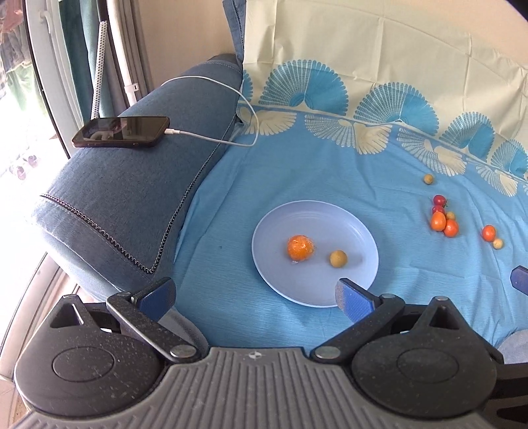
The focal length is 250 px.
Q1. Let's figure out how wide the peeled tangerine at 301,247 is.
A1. 0.04 metres

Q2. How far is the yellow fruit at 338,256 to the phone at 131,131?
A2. 0.36 metres

